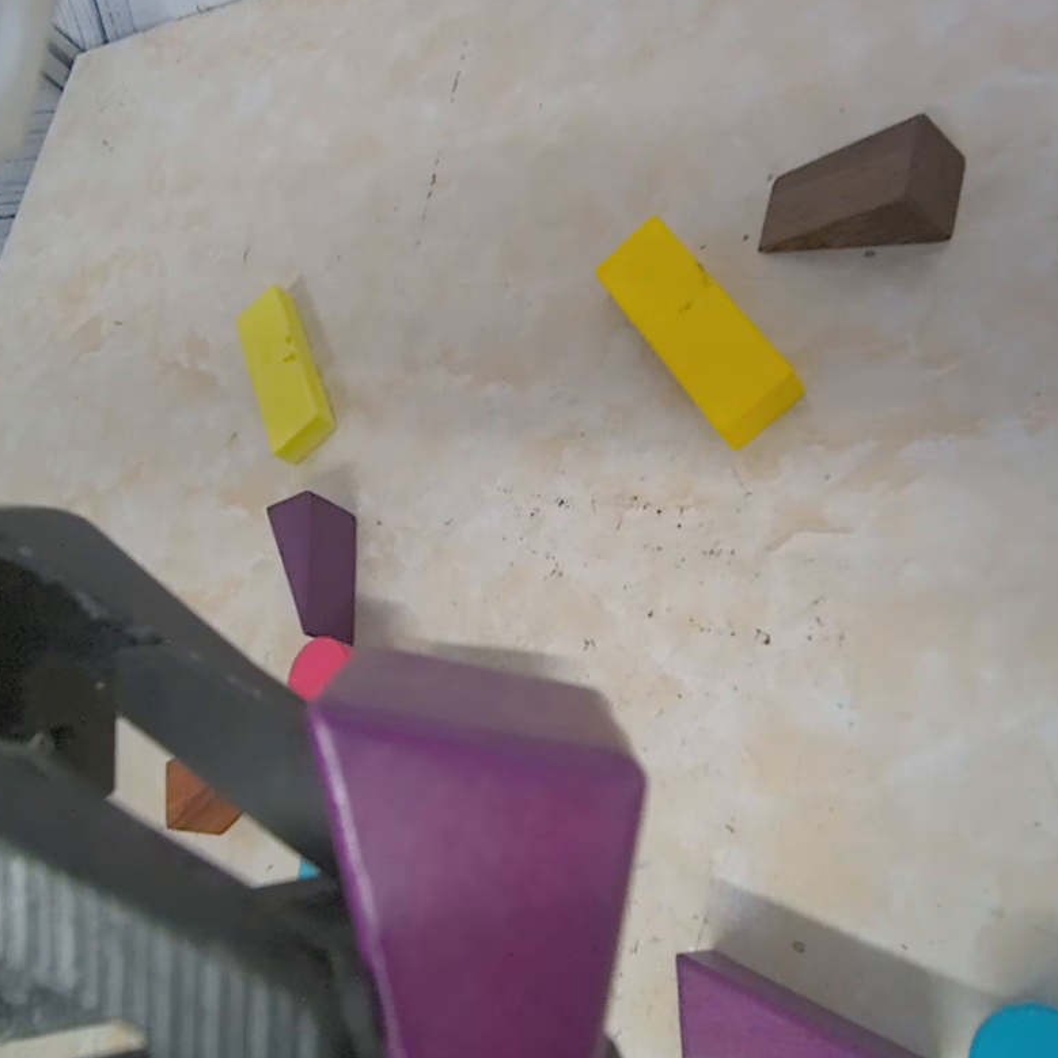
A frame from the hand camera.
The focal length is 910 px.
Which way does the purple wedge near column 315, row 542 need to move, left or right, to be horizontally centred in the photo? Right
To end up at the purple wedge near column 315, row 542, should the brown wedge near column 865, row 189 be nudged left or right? Left
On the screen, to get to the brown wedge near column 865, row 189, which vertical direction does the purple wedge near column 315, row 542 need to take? Up
